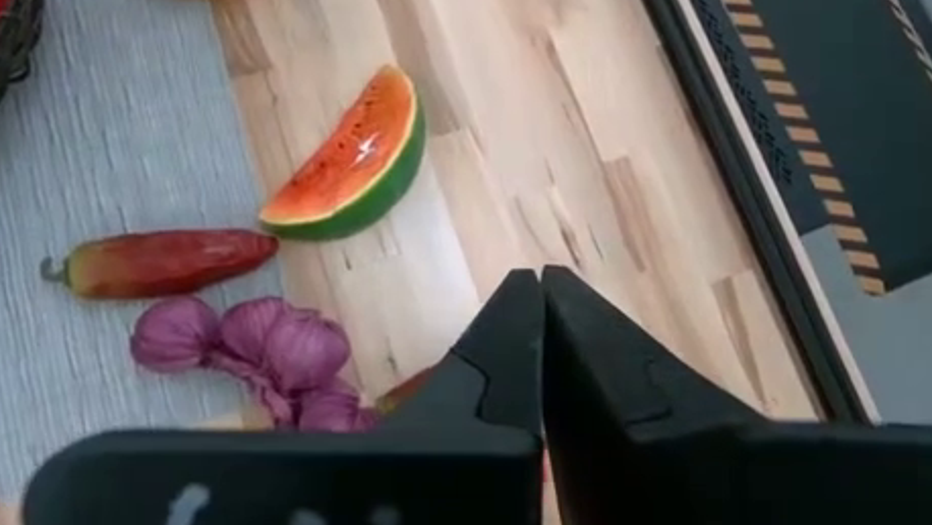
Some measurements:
Question: Please tell me how long the watermelon slice at (353,163) is. Tell me briefly.
Answer: A ruler laid along the watermelon slice at (353,163) would read about 126 millimeters.

